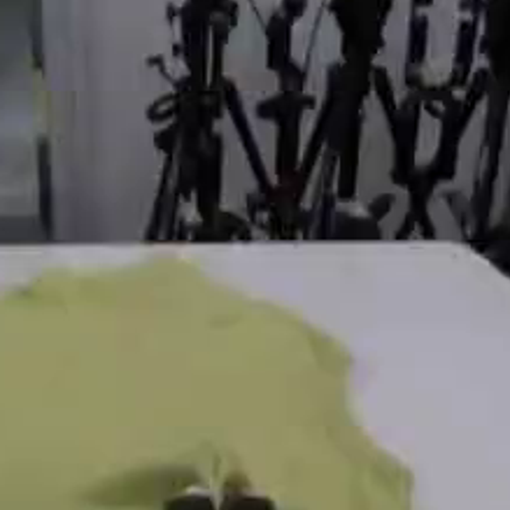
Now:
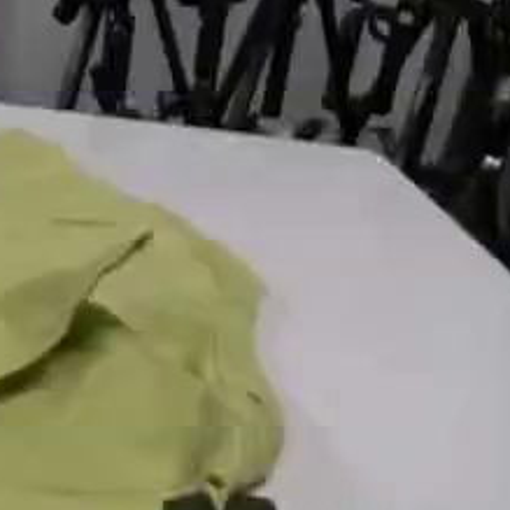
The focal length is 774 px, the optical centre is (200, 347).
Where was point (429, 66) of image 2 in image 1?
[487, 137]
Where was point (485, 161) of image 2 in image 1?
out of view
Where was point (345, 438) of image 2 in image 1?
[482, 490]
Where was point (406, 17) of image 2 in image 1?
[458, 92]
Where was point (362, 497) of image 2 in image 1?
out of view
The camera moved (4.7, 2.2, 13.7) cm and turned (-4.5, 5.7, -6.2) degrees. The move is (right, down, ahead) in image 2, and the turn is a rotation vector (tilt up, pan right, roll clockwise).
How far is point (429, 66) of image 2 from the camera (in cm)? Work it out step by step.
Same point in image 1: (487, 137)
Lens distortion: small
With the camera's turn undone = (487, 137) rotated by (4.5, -5.7, 6.2) degrees = (432, 107)
Disparity in y = 107 - 66 = 41 px
Pixels from centre = 107 - 347 = -240 px
Depth = (focal length · move down - pixels from centre · move ahead) / disparity = (774 · 2.2 - (-240) · 13.7) / 41 = (1702.8 - (-3288)) / 41 = 4990.8 / 41 = 121.7 cm
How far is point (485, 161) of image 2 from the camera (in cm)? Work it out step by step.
Same point in image 1: out of view, so can't triangulate
Estimated depth ≈ 116.5 cm
